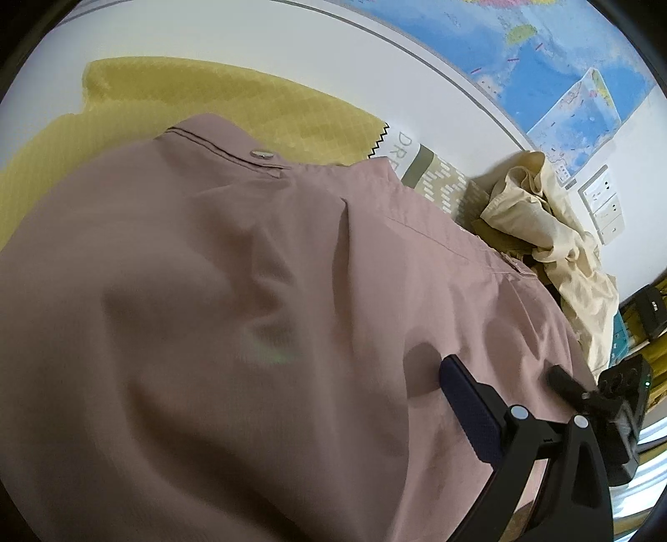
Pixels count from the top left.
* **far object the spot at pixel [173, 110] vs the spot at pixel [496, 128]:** The spot at pixel [496, 128]
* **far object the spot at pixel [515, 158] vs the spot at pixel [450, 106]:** The spot at pixel [515, 158]
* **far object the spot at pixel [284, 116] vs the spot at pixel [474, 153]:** The spot at pixel [474, 153]
